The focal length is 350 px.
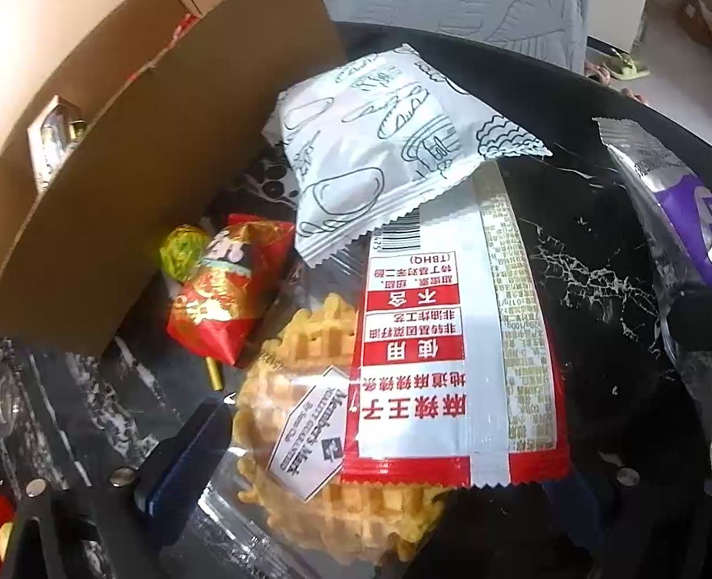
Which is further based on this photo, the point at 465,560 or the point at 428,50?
the point at 428,50

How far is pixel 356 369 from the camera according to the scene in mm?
93

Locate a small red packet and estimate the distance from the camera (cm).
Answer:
(227,290), 11.8 cm

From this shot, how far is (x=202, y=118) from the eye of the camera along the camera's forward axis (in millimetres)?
132

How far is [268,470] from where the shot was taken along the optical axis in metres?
0.102

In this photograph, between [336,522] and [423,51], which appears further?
[423,51]

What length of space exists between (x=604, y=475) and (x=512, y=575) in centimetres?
7.1

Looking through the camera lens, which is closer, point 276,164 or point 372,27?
point 276,164

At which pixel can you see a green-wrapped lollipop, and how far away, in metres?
[181, 250], 0.143 metres

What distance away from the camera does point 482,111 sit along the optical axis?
0.100 meters

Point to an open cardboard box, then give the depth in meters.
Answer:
(115, 170), 0.114 meters

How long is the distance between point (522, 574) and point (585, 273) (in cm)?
12.0

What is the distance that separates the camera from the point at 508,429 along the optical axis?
0.072 meters

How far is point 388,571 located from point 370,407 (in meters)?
0.079

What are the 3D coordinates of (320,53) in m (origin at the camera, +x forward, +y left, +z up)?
(0.154, 0.020, 0.123)

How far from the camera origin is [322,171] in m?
0.107

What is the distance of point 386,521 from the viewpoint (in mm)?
90

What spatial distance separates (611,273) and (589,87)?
0.112m

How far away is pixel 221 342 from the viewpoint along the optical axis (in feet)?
0.373

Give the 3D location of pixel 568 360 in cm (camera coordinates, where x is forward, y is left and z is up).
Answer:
(10.9, -7.7, -2.5)
